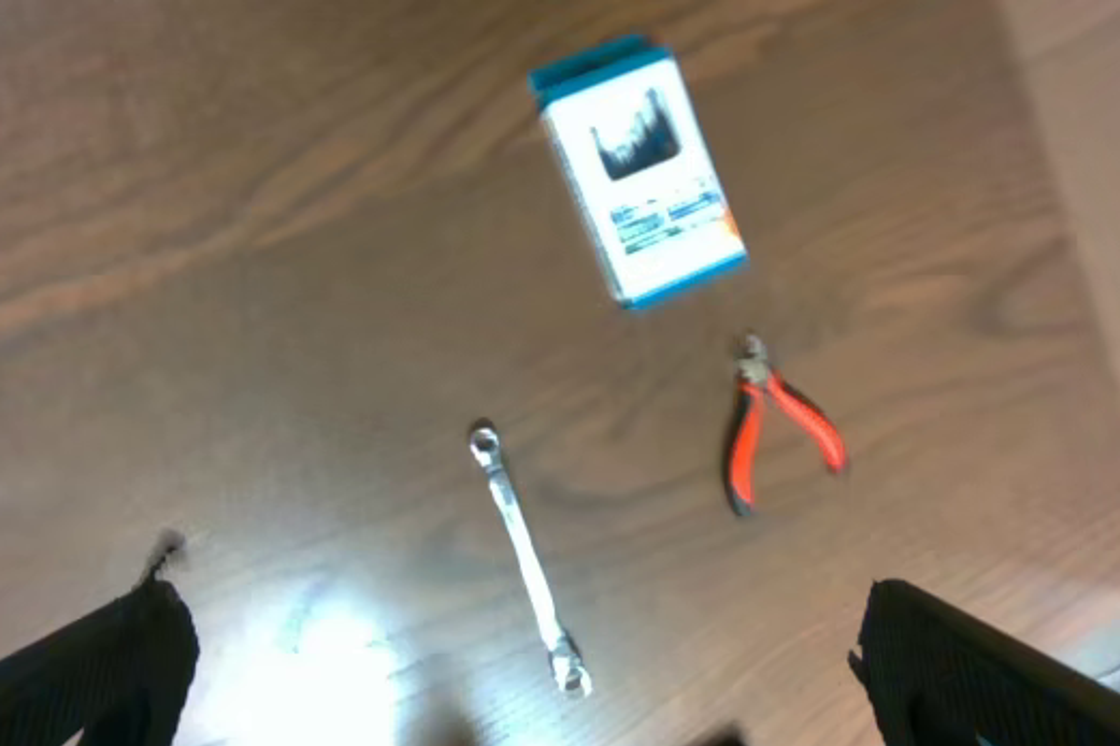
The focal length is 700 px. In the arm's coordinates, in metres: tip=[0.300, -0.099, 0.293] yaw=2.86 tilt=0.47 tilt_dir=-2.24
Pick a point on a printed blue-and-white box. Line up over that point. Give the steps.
Printed blue-and-white box: at (615, 106)
Going straight down, the gripper lands at: (420, 447)
Gap right in the picture: about 0.104 m
Gap up in the picture: about 0.191 m
Picture right, in the arm's axes = (cos(yaw), sin(yaw)) = (cos(2.86), sin(2.86)) = (-0.961, 0.278)
Picture up, in the arm's axes = (-sin(yaw), cos(yaw)) = (-0.278, -0.961)
Move = gap right * picture right + gap up * picture up = 0.104 * (-0.961, 0.278) + 0.191 * (-0.278, -0.961) = (-0.153, -0.155) m
New position = tip + move = (0.300, -0.099) + (-0.153, -0.155) = (0.147, -0.254) m
Distance to move = sqrt((-0.153)^2 + (-0.155)^2) = 0.218 m
Lined up before the move (within 0.02 m)? 0.218 >= 0.02, so no
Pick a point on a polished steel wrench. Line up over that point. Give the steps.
Polished steel wrench: at (566, 663)
Going straight down, the gripper lands at: (420, 447)
Gap right in the picture: about 0.087 m
Gap up in the picture: about -0.128 m
Picture right, in the arm's axes = (cos(yaw), sin(yaw)) = (cos(2.86), sin(2.86)) = (-0.961, 0.278)
Picture up, in the arm's axes = (-sin(yaw), cos(yaw)) = (-0.278, -0.961)
Move = gap right * picture right + gap up * picture up = 0.087 * (-0.961, 0.278) + (-0.128) * (-0.278, -0.961) = (-0.048, 0.147) m
New position = tip + move = (0.300, -0.099) + (-0.048, 0.147) = (0.252, 0.048) m
Distance to move = sqrt((-0.048)^2 + 0.147^2) = 0.155 m
Lined up before the move (within 0.02 m)? 0.155 >= 0.02, so no
